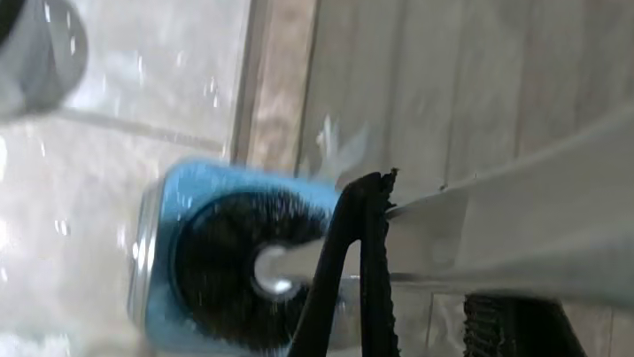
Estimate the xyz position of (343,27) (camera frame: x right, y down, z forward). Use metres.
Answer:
(0.023, -0.127, 0.498)

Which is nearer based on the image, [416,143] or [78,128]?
[78,128]

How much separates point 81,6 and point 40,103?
0.08m

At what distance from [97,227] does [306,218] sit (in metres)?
0.20

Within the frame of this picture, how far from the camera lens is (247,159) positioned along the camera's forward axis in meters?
0.45

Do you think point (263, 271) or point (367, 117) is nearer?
point (263, 271)

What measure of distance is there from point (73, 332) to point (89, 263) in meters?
0.05

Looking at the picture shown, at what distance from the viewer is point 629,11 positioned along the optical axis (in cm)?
68.6

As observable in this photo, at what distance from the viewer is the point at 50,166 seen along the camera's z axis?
0.43 meters

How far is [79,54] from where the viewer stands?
0.45 meters

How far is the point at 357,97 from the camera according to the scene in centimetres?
50.2

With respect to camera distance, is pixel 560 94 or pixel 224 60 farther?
pixel 560 94

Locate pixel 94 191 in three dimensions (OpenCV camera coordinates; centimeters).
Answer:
(-16.5, 1.1, 44.3)

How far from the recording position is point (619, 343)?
2.029 ft

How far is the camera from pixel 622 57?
0.67m

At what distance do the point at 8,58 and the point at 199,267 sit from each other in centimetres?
15.8

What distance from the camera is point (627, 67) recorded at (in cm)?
67.0
